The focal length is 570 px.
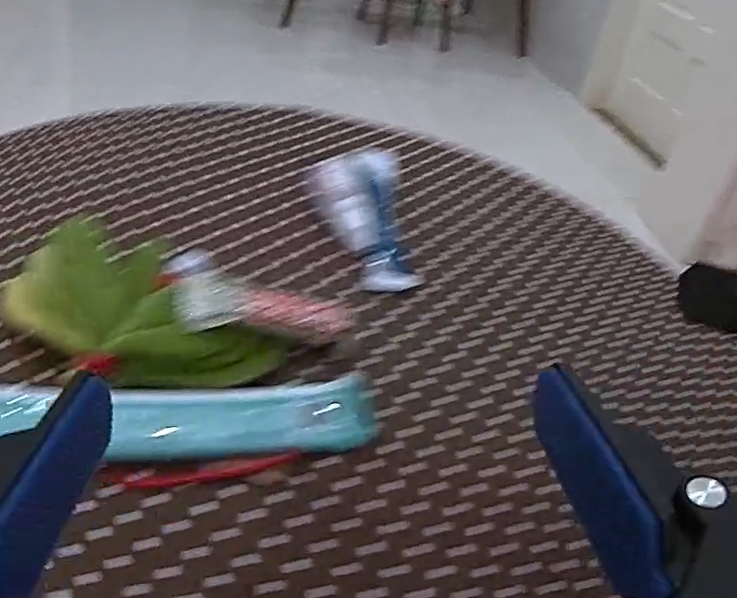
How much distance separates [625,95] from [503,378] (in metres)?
2.930

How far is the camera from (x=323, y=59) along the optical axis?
251.1cm

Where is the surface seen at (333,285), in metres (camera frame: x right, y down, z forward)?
(-0.018, -0.007, 0.288)

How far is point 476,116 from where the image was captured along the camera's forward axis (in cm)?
238.9

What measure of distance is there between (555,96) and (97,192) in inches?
118.34

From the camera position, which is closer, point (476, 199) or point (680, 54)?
point (476, 199)

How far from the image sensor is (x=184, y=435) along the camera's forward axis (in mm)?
199

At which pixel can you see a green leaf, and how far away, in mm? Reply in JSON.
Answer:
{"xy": [121, 309], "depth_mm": 222}

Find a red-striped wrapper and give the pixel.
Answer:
[288,309]

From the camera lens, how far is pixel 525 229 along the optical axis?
0.359 metres

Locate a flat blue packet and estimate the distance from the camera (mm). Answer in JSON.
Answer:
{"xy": [214, 421], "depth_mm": 206}

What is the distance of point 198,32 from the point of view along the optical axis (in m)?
2.510

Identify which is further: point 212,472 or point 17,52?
point 17,52

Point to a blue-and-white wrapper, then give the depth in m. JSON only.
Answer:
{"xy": [362, 216], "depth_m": 0.310}

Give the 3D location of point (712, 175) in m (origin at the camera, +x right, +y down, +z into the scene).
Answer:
(1.184, -0.373, 1.671)

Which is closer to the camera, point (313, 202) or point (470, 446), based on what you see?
point (470, 446)

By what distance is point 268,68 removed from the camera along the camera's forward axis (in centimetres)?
232.2

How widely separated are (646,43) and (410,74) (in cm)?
124.6

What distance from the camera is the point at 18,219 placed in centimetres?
27.2

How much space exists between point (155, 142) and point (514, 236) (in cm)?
24.3

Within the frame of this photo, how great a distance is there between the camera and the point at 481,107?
248.5 cm
